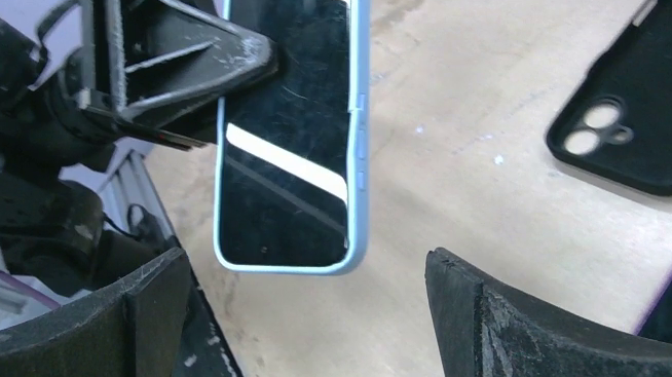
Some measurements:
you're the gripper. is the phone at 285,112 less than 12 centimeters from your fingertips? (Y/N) Y
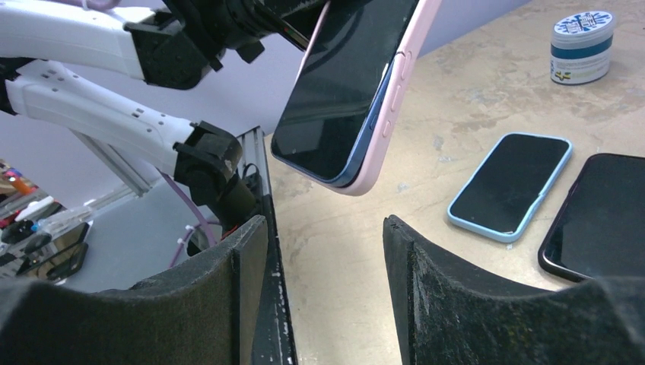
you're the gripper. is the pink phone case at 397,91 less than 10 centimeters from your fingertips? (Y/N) Y
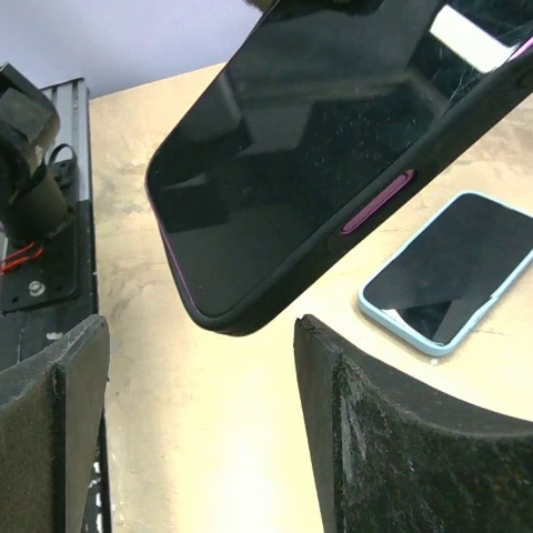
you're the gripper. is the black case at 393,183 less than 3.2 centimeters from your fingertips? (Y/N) N
